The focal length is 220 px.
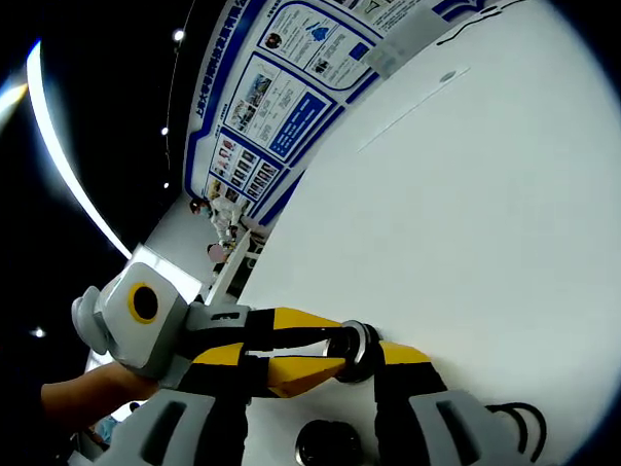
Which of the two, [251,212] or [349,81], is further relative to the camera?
[251,212]

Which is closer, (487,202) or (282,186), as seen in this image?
(487,202)

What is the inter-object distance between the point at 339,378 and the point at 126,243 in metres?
4.62

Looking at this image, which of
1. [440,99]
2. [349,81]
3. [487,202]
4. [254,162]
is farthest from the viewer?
[254,162]

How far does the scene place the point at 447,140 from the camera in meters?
0.18

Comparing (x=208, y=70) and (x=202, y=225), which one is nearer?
(x=208, y=70)

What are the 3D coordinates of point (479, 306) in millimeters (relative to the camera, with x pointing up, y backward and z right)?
(-37, -83, 88)

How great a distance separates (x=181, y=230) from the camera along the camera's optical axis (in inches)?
151.99

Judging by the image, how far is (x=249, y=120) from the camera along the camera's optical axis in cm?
240.5

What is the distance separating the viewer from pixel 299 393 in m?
0.11

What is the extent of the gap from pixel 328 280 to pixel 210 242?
169.37 inches

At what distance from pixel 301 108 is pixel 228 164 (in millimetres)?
1581

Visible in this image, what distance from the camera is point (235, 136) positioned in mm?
2650

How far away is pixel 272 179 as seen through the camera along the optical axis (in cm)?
318.6

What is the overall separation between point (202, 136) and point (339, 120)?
6.756 ft

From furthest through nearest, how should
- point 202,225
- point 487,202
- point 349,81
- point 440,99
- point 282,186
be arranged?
point 202,225 → point 282,186 → point 349,81 → point 440,99 → point 487,202

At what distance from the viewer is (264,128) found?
2451mm

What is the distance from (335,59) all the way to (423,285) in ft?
7.21

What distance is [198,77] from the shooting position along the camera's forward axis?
76.29 inches

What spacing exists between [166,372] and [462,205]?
0.826ft

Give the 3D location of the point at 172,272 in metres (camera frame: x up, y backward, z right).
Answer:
(-0.710, -3.479, -2.622)

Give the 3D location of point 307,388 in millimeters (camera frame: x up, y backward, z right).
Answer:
(-96, -110, -2)

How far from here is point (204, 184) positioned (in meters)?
3.71
